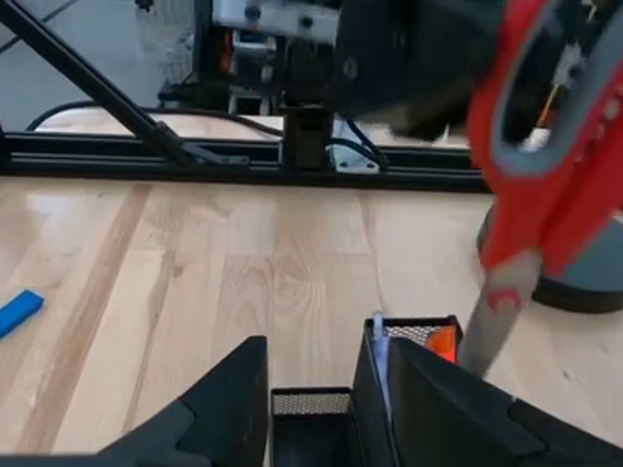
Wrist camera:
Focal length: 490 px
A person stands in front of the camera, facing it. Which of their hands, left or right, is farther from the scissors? right
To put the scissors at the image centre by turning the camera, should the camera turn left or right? right
